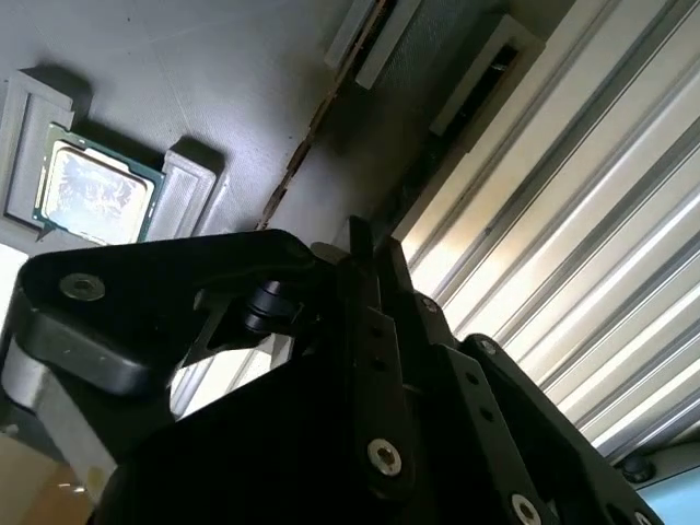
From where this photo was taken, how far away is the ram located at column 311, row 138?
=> roughly 14.8 centimetres
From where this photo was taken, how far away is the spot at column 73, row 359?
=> roughly 6.5 centimetres
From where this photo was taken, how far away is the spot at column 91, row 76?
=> roughly 13.7 centimetres
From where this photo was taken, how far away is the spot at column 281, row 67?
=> roughly 13.7 centimetres
